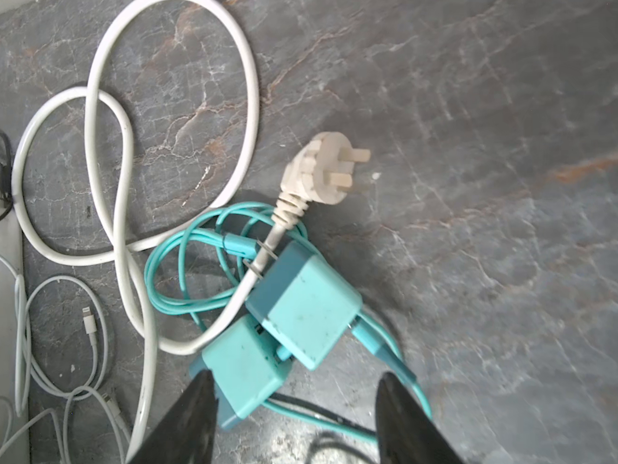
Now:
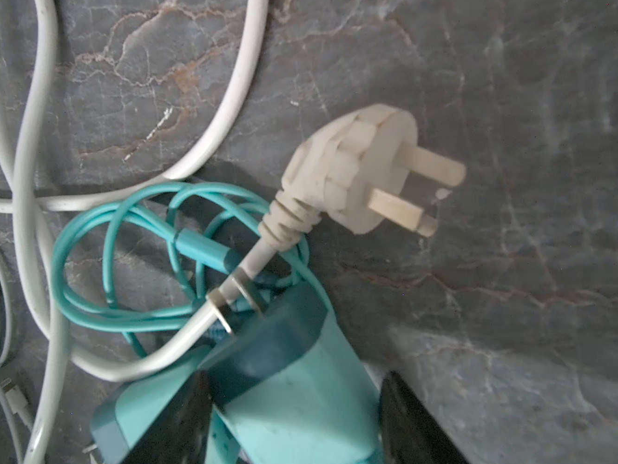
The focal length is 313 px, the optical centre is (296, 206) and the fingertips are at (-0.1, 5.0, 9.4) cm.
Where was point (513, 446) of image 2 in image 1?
[459, 324]
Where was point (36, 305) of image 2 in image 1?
[133, 314]
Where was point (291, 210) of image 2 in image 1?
[288, 201]
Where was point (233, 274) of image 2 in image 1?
[261, 249]
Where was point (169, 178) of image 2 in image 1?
[214, 207]
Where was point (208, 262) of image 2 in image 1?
[245, 252]
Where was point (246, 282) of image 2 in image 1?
[269, 250]
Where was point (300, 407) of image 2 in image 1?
[312, 292]
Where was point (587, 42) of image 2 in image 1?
[426, 79]
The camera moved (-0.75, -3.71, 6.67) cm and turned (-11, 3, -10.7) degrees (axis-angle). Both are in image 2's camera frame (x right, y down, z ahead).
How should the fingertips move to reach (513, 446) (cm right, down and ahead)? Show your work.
Match in image 1: (459, 324)
Lens distortion: small
Corrected for the turn = (459, 324) rotated by (11, -3, 10.7) degrees = (413, 282)
Shift in y = 282 − 446 = -164 px
Pixels from centre = 282 − 206 = 76 px
Depth = (focal length × move down − pixels from centre × move ahead) ÷ shift = (313 × (-3.71) − 76 × 6.67) ÷ (-164) = (-1161.23 − 506.92) ÷ (-164) = -1668.15 ÷ (-164) = 10.2 cm
Right of the camera ≈ 7.1 cm
Down from the camera ≈ 7.3 cm
From the fingertips = (right, down, depth) − fingertips = (7.1, 7.3, 10.2) − (-0.1, 5.0, 9.4) = (7.2, 2.3, 0.8) cm
Is that point where the fingertips would close? no
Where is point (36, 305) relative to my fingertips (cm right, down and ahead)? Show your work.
Match in image 1: (133, 314)
Lens distortion: small
Corrected for the turn = (133, 314) rotated by (11, -3, 10.7) degrees = (106, 220)
Shift in y = 220 − 305 = -85 px
Pixels from centre = 220 − 206 = 14 px
Depth = (focal length × move down − pixels from centre × move ahead) ÷ shift = (313 × (-3.71) − 14 × 6.67) ÷ (-85) = (-1161.23 − 93.38) ÷ (-85) = -1254.61 ÷ (-85) = 14.8 cm
Right of the camera ≈ -12.3 cm
Down from the camera ≈ 4.3 cm
From the fingertips = (right, down, depth) − fingertips = (-12.3, 4.3, 14.8) − (-0.1, 5.0, 9.4) = (-12.2, -0.7, 5.4) cm
Is that point where the fingertips would close? no
